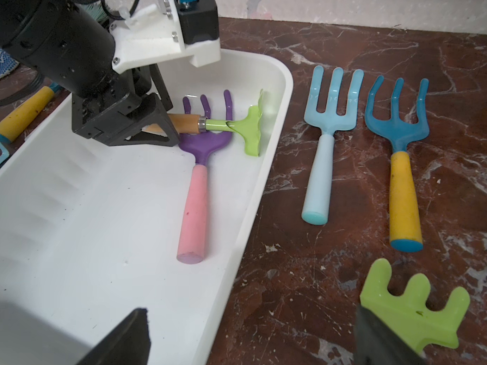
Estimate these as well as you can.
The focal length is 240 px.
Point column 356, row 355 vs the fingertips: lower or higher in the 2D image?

lower

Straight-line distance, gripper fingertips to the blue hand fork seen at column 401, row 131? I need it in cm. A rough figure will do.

28

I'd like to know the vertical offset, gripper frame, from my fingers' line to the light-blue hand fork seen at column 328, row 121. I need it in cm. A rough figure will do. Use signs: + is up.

2

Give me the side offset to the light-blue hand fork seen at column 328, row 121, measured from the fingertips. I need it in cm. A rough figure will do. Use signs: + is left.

-10

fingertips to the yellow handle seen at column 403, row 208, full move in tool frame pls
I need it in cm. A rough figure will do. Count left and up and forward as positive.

-15, -3, 13

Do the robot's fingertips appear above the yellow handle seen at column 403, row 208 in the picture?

no

